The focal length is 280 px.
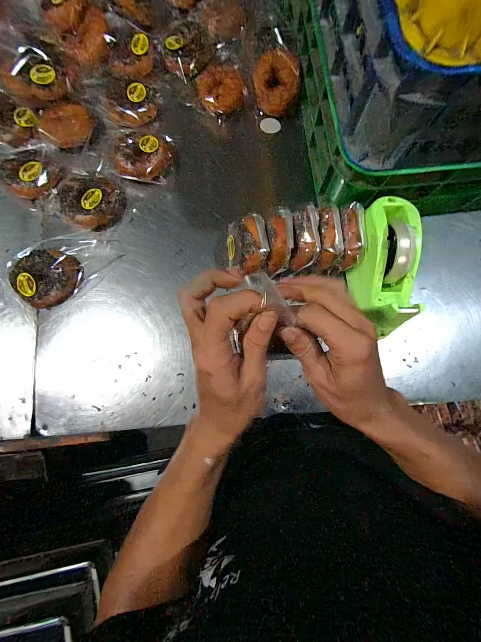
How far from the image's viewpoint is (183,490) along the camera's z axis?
250 millimetres

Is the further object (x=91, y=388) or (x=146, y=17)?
(x=146, y=17)

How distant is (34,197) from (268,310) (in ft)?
1.875

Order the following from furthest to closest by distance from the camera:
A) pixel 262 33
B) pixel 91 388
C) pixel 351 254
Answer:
pixel 262 33, pixel 91 388, pixel 351 254

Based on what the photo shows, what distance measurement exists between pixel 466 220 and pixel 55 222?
75.0 centimetres

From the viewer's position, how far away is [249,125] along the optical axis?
541mm

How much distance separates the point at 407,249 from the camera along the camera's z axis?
37.6 cm

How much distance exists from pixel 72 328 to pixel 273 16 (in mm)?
671

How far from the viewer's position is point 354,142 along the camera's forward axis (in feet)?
1.221

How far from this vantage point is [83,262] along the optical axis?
1.610 feet

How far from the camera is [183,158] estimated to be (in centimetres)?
53.0

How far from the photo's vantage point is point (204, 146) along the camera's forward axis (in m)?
0.533

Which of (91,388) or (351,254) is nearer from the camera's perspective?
(351,254)

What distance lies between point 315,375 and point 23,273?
19.37 inches

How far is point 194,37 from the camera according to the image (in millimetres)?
537

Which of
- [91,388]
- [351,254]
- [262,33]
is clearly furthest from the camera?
[262,33]

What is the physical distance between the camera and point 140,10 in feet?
1.777

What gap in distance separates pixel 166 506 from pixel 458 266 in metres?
0.592

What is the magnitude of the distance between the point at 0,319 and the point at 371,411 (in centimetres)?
58.3

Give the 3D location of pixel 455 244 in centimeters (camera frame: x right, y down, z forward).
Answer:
(39.2, -14.0, 51.4)

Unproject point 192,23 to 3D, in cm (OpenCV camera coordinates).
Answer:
(-9.4, -57.5, 54.4)

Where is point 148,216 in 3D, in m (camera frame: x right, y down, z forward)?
(-0.169, -0.192, 0.516)

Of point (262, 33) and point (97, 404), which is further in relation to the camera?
point (262, 33)
